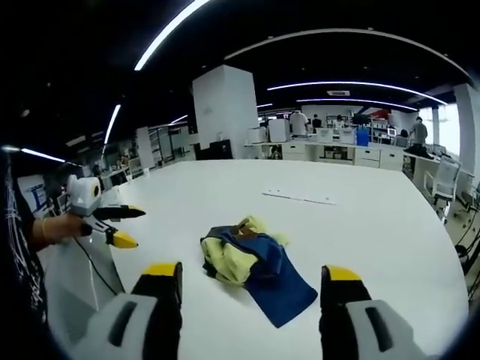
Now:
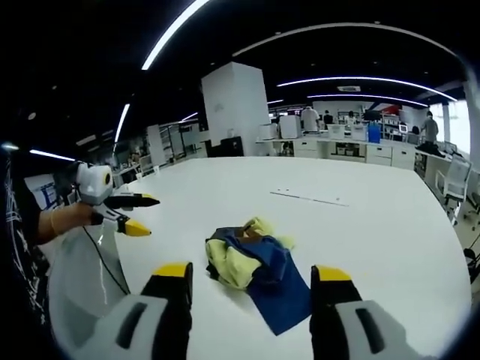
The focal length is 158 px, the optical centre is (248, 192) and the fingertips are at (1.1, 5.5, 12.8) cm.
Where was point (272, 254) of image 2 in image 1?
[269, 249]
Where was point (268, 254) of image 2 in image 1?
[264, 250]
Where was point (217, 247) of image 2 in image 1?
[214, 244]
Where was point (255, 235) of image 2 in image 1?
[250, 232]
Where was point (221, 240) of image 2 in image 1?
[217, 238]
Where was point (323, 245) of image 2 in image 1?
[316, 242]
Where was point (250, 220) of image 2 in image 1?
[245, 219]
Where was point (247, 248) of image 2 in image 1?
[244, 245]
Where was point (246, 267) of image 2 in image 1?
[244, 262]
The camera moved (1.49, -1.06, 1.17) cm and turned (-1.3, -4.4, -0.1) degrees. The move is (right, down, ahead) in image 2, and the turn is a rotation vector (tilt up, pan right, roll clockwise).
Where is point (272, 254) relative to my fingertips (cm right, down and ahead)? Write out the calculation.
Same point in image 1: (269, 249)
Lens distortion: small
Corrected for the turn = (269, 249) rotated by (1.3, 4.4, 0.1) degrees = (281, 246)
Shift in x = 281 - 272 = 9 px, too small to triangulate
Depth by eye: about 26.1 cm
Right of the camera: about 4.3 cm
Down from the camera: about 10.8 cm
From the fingertips = (right, down, depth) - fingertips = (4.3, 10.8, 26.1) - (1.1, 5.5, 12.8) = (3.2, 5.3, 13.3) cm
Would the fingertips close on that exact spot? no
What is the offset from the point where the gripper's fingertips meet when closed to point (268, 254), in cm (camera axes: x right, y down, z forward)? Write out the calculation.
Same point in image 1: (264, 250)
Lens distortion: small
Corrected for the turn = (264, 250) rotated by (1.3, 4.4, 0.1) degrees = (276, 247)
Shift in x = 276 - 268 = 8 px, too small to triangulate
Depth by eye: about 25.8 cm
Right of the camera: about 3.4 cm
Down from the camera: about 10.8 cm
From the fingertips = (right, down, depth) - fingertips = (3.4, 10.8, 25.8) - (1.1, 5.5, 12.8) = (2.3, 5.3, 13.0) cm
Would the fingertips close on that exact spot? no
